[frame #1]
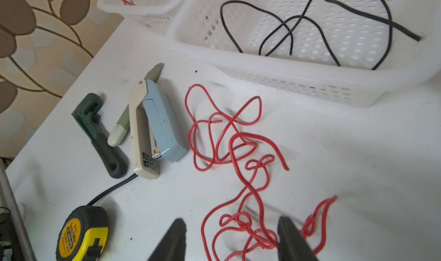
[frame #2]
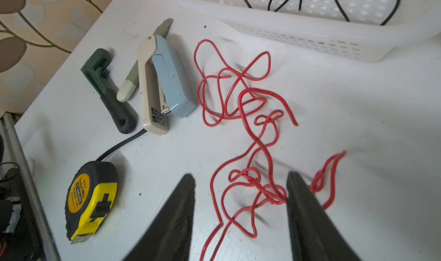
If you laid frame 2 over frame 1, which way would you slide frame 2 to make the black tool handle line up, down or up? down
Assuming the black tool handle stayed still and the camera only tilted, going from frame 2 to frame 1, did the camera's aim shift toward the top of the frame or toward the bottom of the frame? toward the top of the frame
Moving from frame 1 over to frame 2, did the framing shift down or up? down
